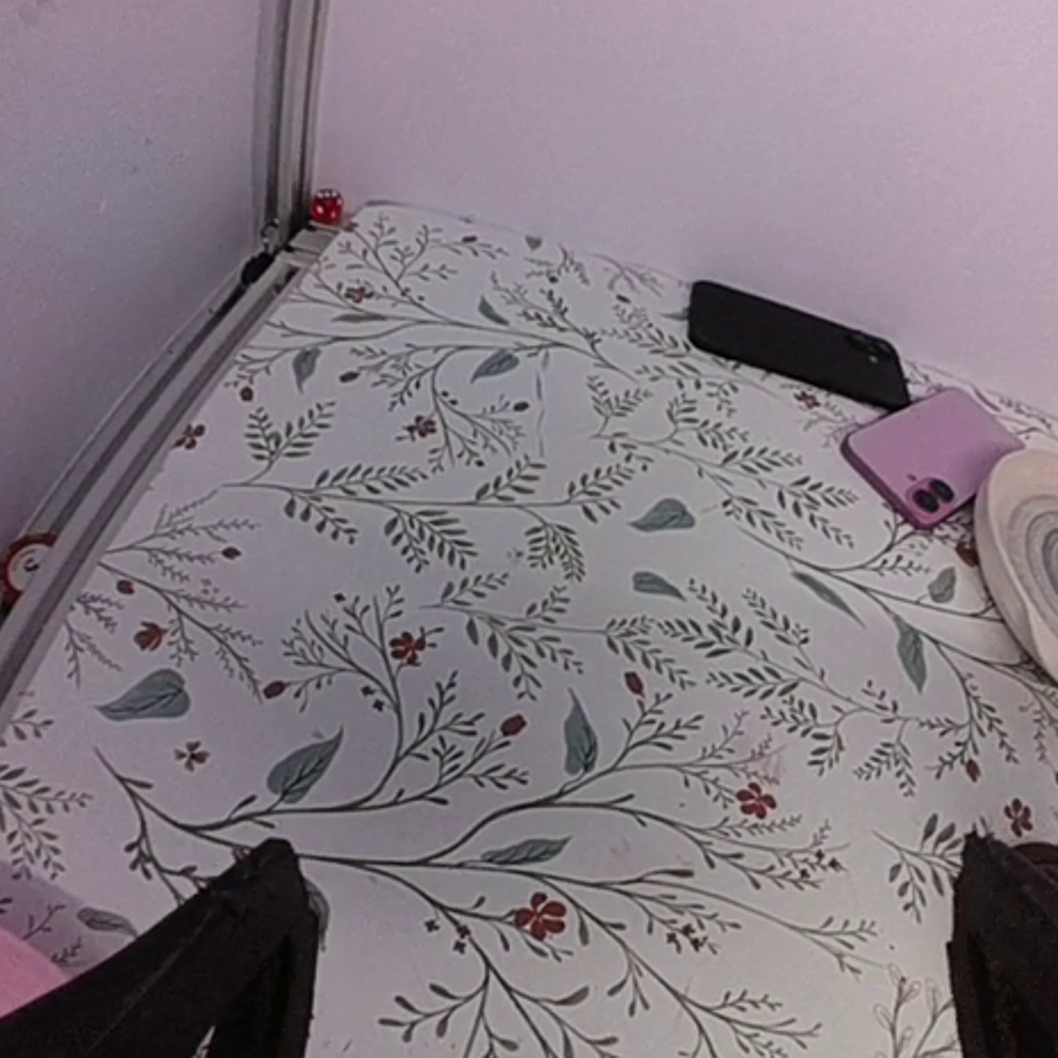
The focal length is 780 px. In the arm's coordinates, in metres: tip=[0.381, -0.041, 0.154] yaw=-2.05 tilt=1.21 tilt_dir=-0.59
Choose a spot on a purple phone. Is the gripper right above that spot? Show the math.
Purple phone: at (927, 456)
Going straight down, the gripper lands at: (493, 998)
Error right in the image ~ 0.217 m
Error up in the image ~ 0.286 m
Image right, in the arm's axes = (cos(yaw), sin(yaw)) = (cos(-2.05), sin(-2.05)) = (-0.461, -0.887)
Image up, in the arm's axes = (-sin(yaw), cos(yaw)) = (0.887, -0.461)
Move = error right * image right + error up * image up = 0.217 * (-0.461, -0.887) + 0.286 * (0.887, -0.461) = (0.154, -0.324) m
New position = tip + move = (0.381, -0.041) + (0.154, -0.324) = (0.535, -0.365) m
Distance to move = sqrt(0.154**2 + (-0.324)**2) = 0.359 m
Lined up (within 0.02 m)? 0.359 >= 0.02, so no
